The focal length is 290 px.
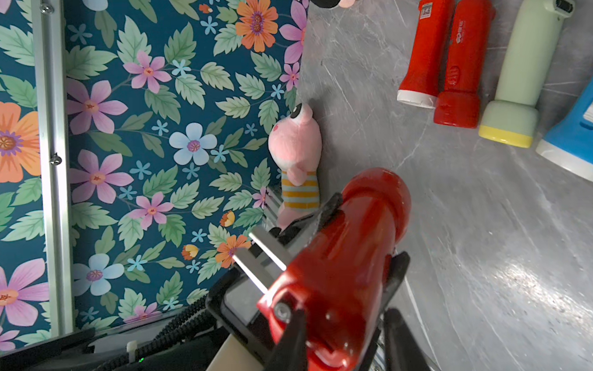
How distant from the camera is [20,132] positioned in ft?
1.64

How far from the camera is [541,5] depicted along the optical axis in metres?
0.20

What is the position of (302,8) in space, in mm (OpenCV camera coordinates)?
(15, -359, 614)

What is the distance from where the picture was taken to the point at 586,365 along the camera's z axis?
9.08 inches

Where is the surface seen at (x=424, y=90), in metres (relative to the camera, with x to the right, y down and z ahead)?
(0.142, -0.098, 0.302)

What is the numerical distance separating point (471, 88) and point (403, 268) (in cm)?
21.9

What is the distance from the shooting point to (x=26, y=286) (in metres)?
0.59

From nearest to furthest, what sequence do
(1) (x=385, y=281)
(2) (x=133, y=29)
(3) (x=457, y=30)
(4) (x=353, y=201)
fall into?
(1) (x=385, y=281), (4) (x=353, y=201), (3) (x=457, y=30), (2) (x=133, y=29)

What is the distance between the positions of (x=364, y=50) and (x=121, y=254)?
588 mm

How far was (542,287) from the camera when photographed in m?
0.25

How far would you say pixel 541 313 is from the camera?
25.5cm

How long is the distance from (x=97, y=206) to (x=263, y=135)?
33.0cm

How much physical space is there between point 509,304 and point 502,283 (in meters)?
0.02

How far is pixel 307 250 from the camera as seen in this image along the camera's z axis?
0.382 feet

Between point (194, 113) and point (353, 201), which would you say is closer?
point (353, 201)

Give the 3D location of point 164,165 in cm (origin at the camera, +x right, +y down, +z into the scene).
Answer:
(-25.3, -4.0, 62.2)

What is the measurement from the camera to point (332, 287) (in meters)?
0.10

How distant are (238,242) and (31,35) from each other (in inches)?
20.25

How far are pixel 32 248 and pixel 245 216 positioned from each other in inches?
14.35

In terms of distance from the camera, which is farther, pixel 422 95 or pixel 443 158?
pixel 443 158

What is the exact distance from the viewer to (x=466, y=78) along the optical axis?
26.3cm

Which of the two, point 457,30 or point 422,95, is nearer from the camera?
point 457,30

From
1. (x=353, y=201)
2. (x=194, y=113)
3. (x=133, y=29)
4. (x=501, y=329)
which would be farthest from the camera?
(x=194, y=113)
